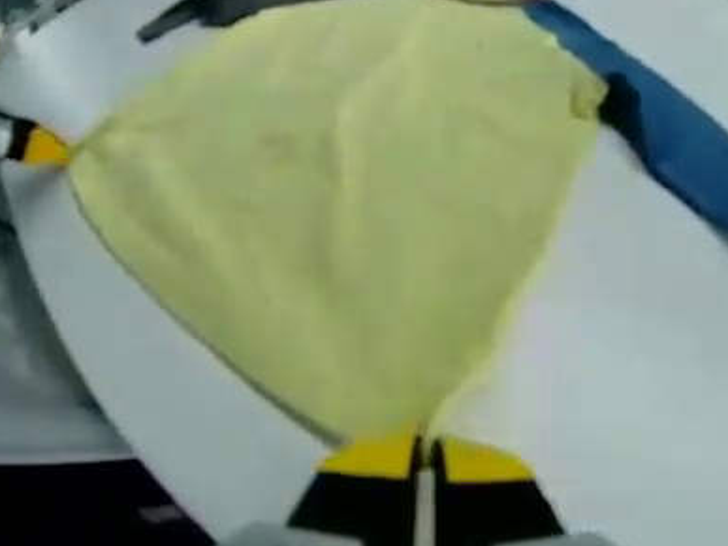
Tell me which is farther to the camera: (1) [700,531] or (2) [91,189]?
(2) [91,189]

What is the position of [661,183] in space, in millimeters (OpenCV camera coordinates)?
(175, -52, 182)

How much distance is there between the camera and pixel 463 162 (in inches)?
7.93

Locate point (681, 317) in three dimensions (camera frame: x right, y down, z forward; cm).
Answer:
(14.7, 2.4, 14.0)

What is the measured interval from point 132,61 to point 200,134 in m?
0.266

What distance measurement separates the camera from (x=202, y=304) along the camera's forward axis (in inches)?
6.99

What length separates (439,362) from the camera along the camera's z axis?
148mm

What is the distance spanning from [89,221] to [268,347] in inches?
7.02

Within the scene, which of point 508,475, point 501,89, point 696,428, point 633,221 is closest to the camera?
point 508,475

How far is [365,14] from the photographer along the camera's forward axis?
32.4cm

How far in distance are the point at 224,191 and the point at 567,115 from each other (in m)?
0.216

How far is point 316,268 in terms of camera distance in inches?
7.02

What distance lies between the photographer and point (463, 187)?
192mm

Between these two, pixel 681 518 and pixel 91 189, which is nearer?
pixel 681 518

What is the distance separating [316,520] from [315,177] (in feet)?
0.570

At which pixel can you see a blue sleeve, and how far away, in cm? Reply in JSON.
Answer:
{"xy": [721, 172], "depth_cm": 17.9}

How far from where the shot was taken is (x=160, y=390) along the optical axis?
15.9 cm

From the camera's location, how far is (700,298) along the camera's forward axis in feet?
0.468
